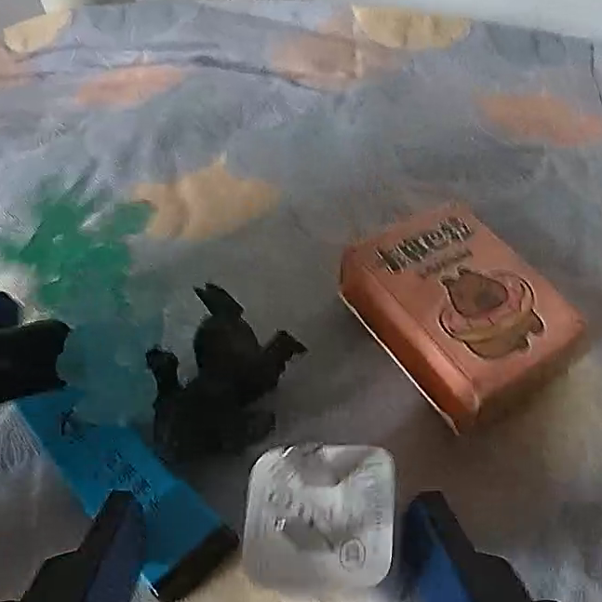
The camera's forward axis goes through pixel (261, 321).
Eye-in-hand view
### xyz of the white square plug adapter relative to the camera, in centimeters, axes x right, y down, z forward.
(1.0, 3.0, 9.7)

